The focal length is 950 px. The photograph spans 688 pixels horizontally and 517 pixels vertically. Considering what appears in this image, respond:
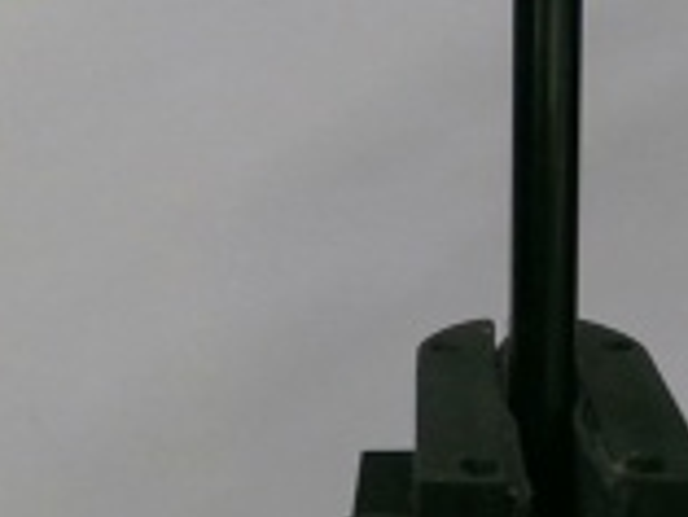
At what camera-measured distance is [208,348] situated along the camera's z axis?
0.257 meters

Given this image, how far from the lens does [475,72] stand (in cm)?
33.5

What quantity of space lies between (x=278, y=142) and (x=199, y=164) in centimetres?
2.6

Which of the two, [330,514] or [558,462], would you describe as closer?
[558,462]

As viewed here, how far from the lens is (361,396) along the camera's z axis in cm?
23.9

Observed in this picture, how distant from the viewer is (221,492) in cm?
22.4

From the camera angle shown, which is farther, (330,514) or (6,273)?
(6,273)

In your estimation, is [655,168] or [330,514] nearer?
[330,514]

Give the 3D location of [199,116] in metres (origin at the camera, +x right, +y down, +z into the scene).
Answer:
(-0.048, -0.047, 0.331)

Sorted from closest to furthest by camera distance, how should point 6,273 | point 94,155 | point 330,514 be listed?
point 330,514 → point 6,273 → point 94,155

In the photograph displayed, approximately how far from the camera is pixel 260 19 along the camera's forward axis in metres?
0.372

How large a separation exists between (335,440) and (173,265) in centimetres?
8.1

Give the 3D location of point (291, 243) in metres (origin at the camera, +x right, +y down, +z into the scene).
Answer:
(-0.015, -0.004, 0.282)

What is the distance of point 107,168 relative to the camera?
0.317 m

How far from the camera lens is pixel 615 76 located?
1.065 feet

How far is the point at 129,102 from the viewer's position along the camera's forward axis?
0.342 metres

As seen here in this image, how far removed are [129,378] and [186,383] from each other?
16mm

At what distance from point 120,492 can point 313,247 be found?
0.298 ft

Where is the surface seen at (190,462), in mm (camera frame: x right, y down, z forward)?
(-37, 50, 232)

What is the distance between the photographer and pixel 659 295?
25.3 centimetres

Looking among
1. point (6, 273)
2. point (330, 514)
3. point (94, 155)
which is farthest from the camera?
point (94, 155)

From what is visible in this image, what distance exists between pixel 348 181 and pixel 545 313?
0.224 m

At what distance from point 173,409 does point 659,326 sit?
0.128m
